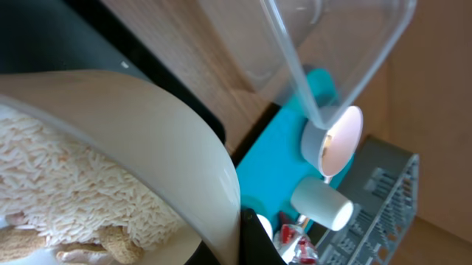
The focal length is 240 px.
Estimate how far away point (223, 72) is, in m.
0.253
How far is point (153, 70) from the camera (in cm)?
20.4
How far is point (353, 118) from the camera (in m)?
0.389
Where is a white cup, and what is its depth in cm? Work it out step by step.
Pixel: (317, 201)
Endpoints: (312, 220), (332, 188)
Size in pixels = sqrt((332 - 312)^2 + (220 - 188)^2) = 38 px
Actual size ≈ 6.3 cm
Depth = focal length * actual size / size in pixels = 240 * 6.3 / 38 = 39.8 cm
